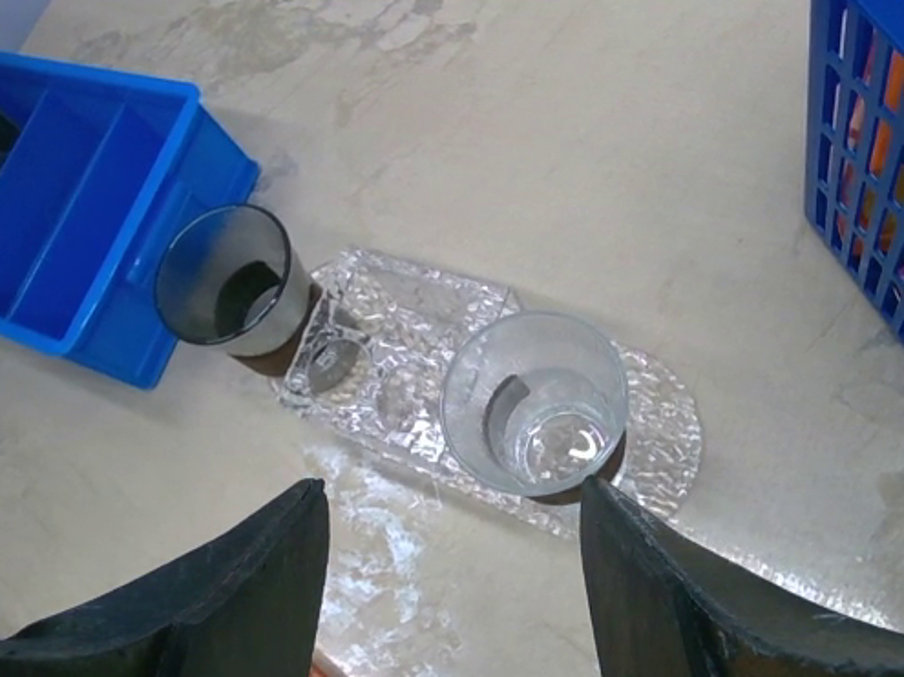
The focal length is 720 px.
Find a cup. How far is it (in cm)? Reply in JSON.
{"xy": [234, 287], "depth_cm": 43.4}
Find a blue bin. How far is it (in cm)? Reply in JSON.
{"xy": [75, 263], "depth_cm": 50.3}
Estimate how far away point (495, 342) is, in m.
0.337
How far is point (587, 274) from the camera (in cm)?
44.1
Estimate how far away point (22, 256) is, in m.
0.549
